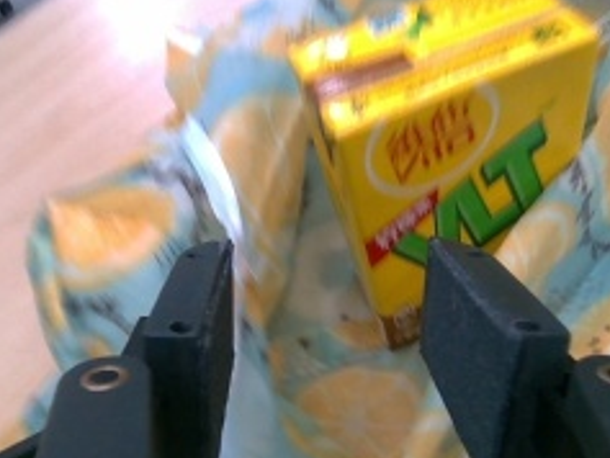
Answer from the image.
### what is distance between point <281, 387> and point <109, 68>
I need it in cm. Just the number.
28.0

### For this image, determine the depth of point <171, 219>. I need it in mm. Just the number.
155

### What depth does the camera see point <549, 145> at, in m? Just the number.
0.152

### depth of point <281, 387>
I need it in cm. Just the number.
20.5

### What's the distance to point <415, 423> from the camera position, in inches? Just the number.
7.2

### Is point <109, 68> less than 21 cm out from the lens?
no

